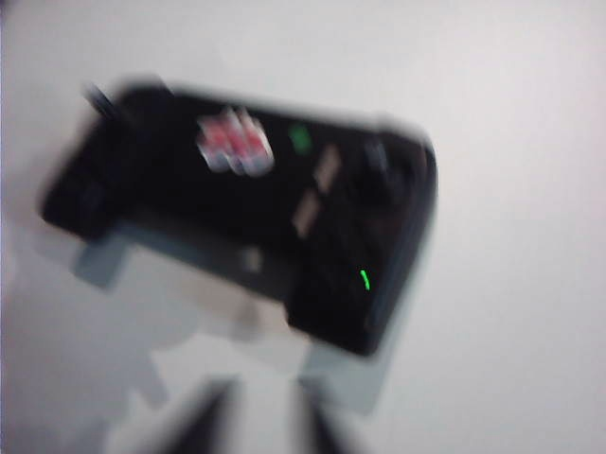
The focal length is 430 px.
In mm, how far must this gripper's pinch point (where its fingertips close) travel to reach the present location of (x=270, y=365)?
135

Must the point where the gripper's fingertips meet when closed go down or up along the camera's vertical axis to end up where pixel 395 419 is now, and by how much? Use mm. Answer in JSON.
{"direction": "down", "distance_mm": 51}

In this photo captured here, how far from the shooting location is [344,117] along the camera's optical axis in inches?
9.91

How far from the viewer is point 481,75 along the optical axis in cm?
22.8

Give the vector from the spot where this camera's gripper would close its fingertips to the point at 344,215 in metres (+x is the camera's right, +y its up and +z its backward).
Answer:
(0.024, 0.042, -0.091)

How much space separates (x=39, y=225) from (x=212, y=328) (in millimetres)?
173

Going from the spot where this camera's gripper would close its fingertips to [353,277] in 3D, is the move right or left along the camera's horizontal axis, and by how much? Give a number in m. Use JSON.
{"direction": "right", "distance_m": 0.027}

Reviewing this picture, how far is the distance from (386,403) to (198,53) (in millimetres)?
261

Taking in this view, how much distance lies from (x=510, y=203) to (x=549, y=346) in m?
0.07

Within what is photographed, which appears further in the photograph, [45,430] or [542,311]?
[45,430]

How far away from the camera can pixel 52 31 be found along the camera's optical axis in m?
0.39

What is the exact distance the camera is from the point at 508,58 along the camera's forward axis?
0.23 metres

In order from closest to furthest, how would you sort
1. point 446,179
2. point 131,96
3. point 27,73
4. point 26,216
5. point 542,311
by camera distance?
point 542,311 < point 446,179 < point 131,96 < point 26,216 < point 27,73

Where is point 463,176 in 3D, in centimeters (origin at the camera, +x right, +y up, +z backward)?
(7.8, 2.5, -21.6)

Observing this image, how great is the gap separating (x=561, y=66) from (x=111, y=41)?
1.062 ft

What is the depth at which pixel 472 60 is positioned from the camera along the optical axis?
9.16 inches

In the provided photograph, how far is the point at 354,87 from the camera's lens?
0.26 metres

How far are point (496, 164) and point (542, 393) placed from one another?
10.5 cm

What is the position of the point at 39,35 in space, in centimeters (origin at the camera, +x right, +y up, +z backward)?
(-24.6, 17.4, -39.3)

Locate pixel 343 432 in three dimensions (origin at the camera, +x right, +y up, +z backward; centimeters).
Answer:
(1.6, -9.7, -20.3)

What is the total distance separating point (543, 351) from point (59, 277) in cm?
29.4

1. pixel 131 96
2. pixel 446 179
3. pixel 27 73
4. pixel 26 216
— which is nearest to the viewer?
pixel 446 179

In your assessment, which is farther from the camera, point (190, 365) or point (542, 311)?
point (190, 365)

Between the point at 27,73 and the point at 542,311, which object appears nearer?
the point at 542,311

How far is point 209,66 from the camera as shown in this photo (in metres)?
0.30

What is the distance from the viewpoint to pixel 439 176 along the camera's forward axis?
0.22 meters

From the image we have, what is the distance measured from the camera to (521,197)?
0.20 m
